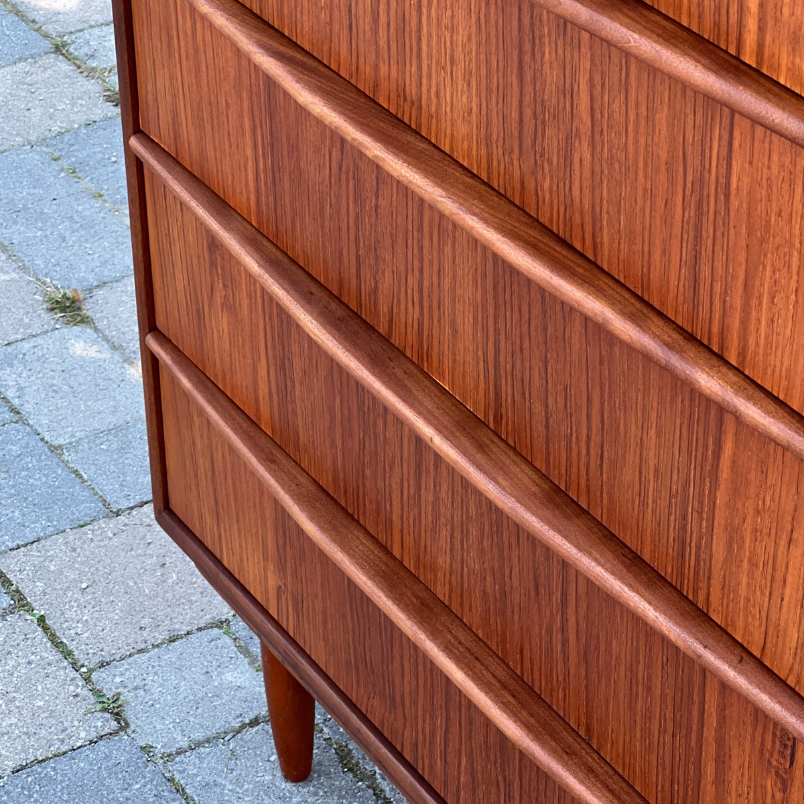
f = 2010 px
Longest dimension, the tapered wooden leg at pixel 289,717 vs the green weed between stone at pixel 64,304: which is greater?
tapered wooden leg
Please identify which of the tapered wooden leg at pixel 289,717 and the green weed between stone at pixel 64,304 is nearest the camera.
tapered wooden leg
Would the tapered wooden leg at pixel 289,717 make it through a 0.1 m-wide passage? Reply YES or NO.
YES
